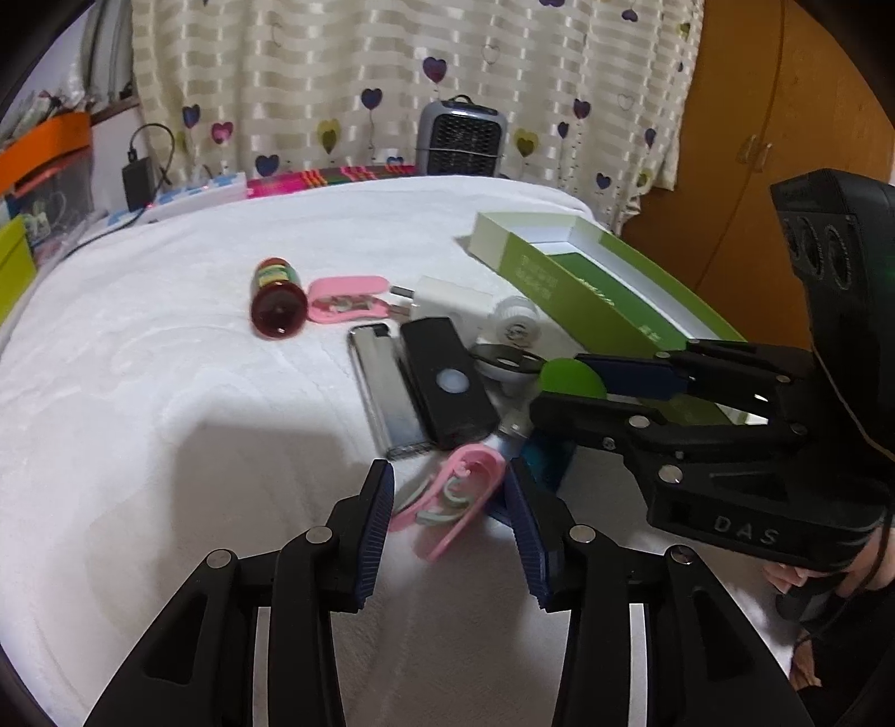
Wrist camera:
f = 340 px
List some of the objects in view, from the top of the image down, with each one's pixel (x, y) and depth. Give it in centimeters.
- white power strip: [220, 190], 30.4 cm
- green cardboard box: [608, 296], 26.7 cm
- pink plastic clip: [333, 300], 17.8 cm
- brown glass bottle: [279, 306], 15.4 cm
- white power adapter: [469, 310], 17.1 cm
- black remote control: [456, 409], 13.9 cm
- silver metal case: [399, 432], 13.7 cm
- pink plastic clip: [472, 459], 12.6 cm

